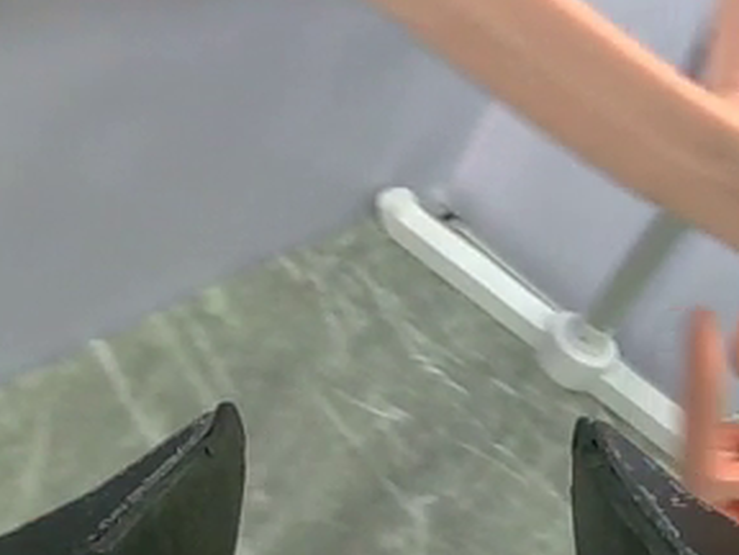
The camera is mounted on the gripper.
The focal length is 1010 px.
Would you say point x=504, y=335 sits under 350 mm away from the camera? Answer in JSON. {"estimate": false}
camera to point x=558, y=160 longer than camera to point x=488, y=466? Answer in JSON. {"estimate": true}
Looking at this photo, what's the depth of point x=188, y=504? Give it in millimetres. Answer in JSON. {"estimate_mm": 120}
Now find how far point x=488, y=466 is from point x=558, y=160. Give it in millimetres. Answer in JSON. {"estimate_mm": 295}
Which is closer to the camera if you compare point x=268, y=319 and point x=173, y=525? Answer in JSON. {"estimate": "point x=173, y=525"}
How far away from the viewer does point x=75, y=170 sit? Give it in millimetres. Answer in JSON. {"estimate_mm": 488}
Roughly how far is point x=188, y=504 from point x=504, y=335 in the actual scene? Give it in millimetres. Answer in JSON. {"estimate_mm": 634}
